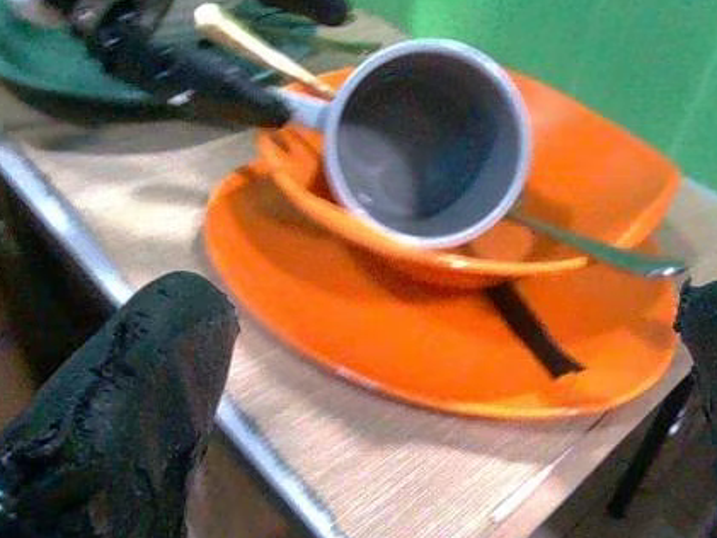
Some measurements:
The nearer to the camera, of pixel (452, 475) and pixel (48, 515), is pixel (48, 515).
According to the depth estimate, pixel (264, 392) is 10.8 inches from the camera.
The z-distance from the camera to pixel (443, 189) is 12.1 inches.
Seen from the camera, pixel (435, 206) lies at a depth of 12.1 inches.
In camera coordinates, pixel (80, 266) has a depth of 12.9 inches.
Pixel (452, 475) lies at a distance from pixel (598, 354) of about 3.4 inches.
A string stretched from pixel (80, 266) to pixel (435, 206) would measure 6.5 inches.
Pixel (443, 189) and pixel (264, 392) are 4.6 inches apart.
